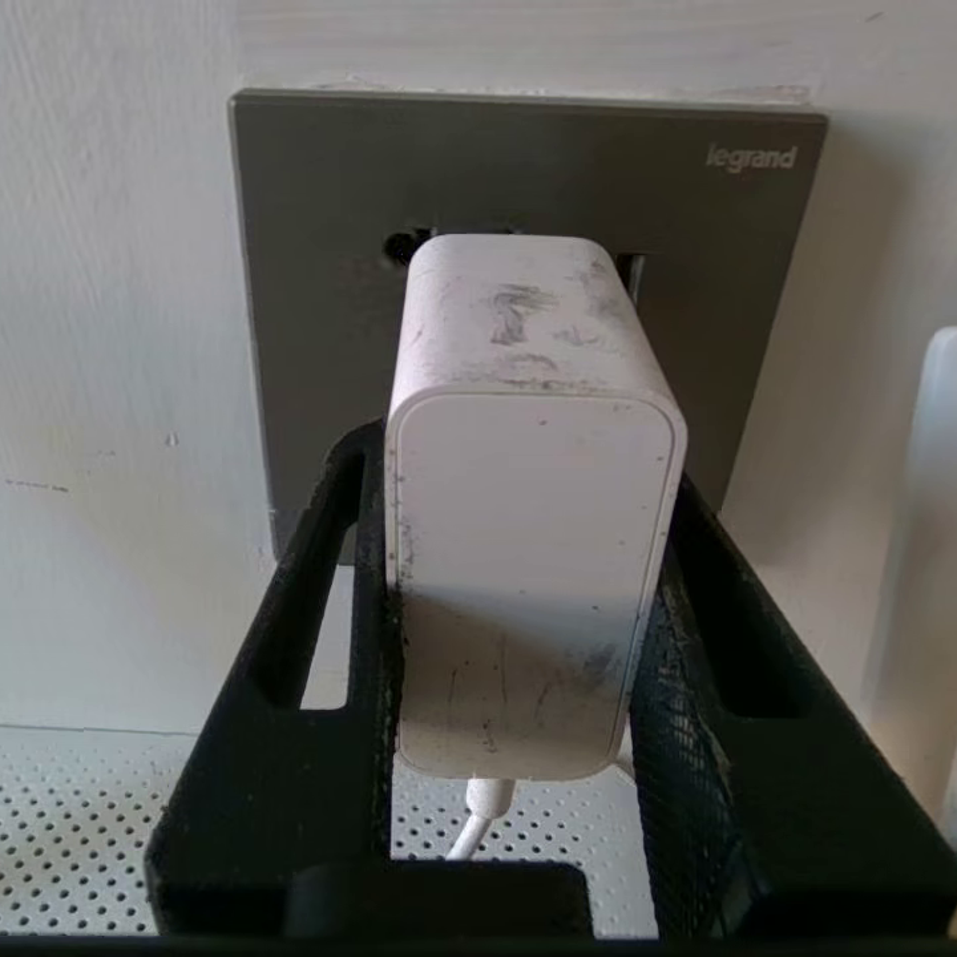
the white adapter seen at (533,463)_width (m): 0.030
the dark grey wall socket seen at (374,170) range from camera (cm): 14.0
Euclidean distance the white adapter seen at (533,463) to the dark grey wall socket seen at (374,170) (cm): 7.2
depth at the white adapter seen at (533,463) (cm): 9.0
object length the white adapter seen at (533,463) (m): 0.074
